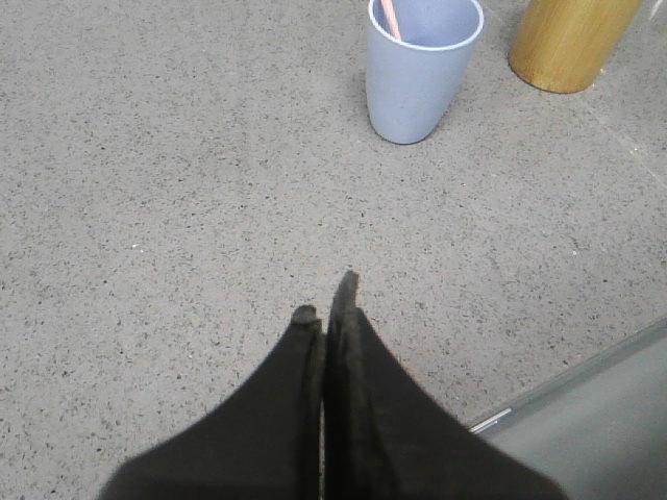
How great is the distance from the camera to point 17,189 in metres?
0.384

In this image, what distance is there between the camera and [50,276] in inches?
13.65

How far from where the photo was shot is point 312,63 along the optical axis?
47.4 cm

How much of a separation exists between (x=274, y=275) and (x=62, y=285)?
0.141 metres

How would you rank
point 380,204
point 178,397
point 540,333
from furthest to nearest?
point 380,204 > point 540,333 > point 178,397

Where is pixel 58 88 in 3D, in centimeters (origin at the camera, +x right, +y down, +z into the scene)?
(-23.7, -11.9, 44.3)

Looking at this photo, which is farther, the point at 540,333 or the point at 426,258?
the point at 426,258

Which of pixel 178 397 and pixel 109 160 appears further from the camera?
pixel 109 160

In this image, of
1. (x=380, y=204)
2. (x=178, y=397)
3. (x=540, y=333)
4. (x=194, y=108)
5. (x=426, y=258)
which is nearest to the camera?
(x=178, y=397)

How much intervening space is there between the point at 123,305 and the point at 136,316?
1.2cm

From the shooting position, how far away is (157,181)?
393mm

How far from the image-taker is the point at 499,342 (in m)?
0.334

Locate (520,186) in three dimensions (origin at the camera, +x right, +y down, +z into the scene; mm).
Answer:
(147, -31, 404)

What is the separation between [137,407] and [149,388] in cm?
1.3

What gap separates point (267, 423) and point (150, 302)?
11.66 inches

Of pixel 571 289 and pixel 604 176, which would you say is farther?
pixel 604 176

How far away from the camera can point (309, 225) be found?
0.377m

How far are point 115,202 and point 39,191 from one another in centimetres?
5.8

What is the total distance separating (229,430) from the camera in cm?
6.5

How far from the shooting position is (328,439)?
0.093m

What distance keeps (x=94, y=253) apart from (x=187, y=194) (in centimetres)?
7.6

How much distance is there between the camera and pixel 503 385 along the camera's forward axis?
12.57 inches

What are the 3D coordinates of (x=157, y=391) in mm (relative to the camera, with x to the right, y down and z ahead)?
(-106, 99, 309)
